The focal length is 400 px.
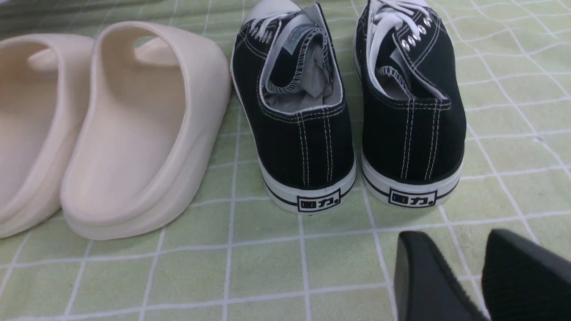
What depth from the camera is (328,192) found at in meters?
0.278

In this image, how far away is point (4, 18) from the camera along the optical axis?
22.75 inches

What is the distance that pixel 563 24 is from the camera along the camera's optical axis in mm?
342

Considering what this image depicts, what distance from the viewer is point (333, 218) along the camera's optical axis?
0.942 feet

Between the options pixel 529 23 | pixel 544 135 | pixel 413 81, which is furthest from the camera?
pixel 529 23

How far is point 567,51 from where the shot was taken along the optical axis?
318 millimetres

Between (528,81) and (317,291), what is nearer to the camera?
(317,291)

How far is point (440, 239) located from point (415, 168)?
1.85 inches

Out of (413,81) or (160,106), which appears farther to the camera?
(160,106)

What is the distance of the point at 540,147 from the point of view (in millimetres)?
269

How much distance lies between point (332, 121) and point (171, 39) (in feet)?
0.452

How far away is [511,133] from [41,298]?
35.9cm

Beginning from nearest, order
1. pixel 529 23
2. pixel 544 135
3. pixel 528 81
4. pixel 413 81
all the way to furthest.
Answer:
1. pixel 413 81
2. pixel 544 135
3. pixel 528 81
4. pixel 529 23

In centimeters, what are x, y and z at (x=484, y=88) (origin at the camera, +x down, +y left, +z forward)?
(-6.0, -15.8, 32.3)

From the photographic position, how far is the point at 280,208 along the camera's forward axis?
0.311m

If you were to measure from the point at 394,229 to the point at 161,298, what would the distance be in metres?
0.170

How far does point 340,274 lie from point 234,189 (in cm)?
12.2

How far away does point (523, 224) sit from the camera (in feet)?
0.779

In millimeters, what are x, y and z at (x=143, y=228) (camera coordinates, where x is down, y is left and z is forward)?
(47, 105, 299)

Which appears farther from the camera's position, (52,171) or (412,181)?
(52,171)

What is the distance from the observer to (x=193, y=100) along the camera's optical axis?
28.9cm

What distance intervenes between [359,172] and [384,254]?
0.241 feet

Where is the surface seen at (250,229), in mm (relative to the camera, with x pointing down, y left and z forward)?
(49, 27, 305)
